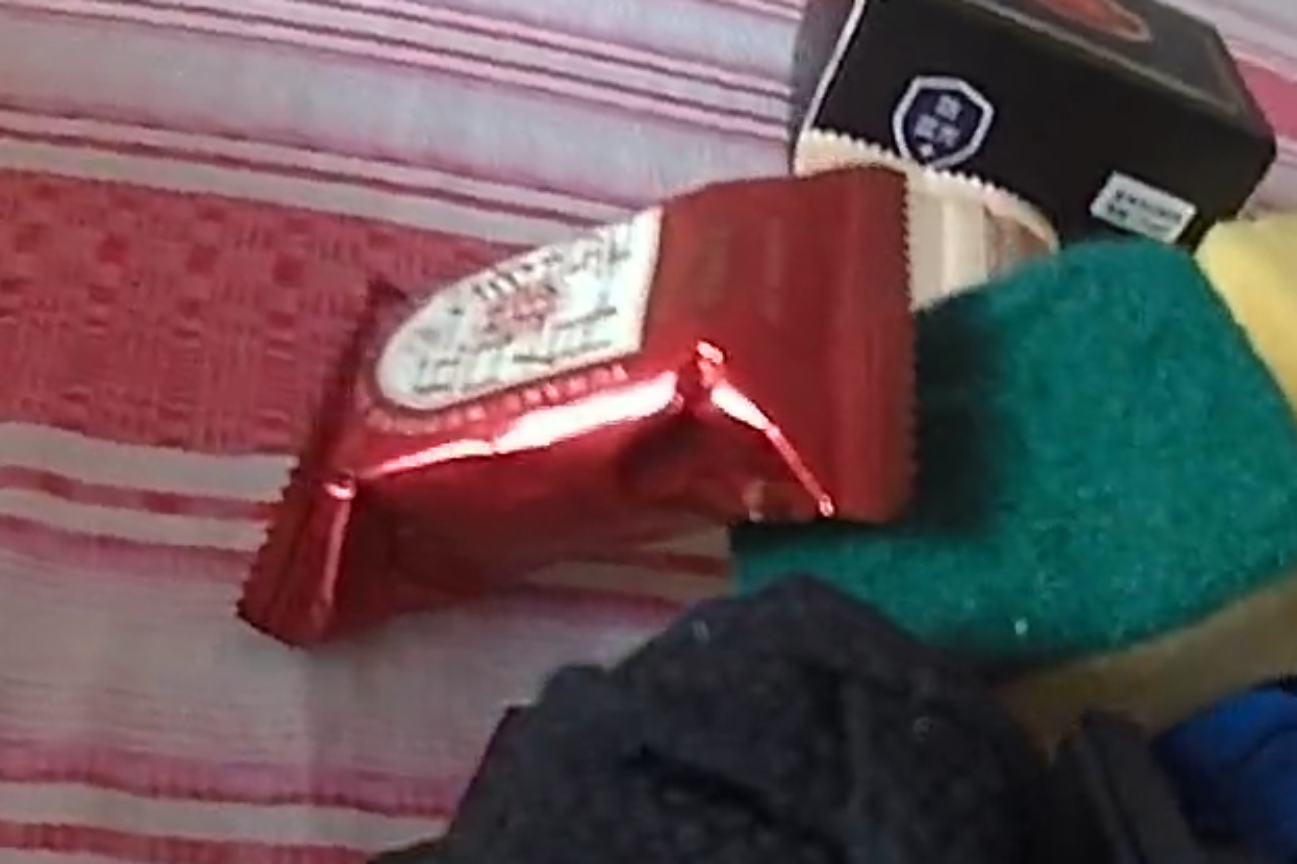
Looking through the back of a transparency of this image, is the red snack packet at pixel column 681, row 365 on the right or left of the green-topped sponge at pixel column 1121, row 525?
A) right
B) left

A

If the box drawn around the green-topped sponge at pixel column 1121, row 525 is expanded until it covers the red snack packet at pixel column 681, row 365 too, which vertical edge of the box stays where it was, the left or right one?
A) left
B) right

B

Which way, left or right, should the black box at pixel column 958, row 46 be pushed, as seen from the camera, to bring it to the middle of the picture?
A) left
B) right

A

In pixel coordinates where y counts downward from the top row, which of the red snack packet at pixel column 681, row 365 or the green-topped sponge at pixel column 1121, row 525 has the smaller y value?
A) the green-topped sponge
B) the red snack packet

B

